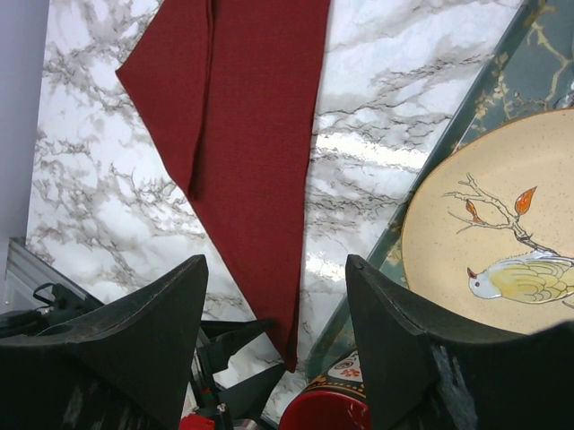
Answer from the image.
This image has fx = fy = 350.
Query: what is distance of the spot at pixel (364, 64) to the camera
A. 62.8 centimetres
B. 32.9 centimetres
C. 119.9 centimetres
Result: B.
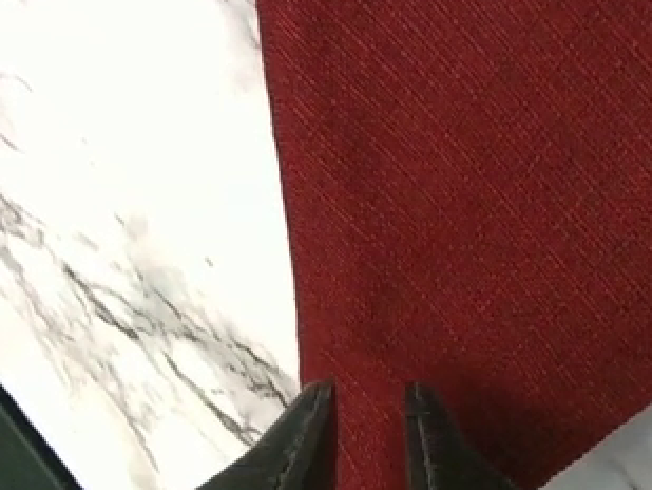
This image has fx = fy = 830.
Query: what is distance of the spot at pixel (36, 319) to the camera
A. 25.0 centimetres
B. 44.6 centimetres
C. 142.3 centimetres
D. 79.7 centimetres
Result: A.
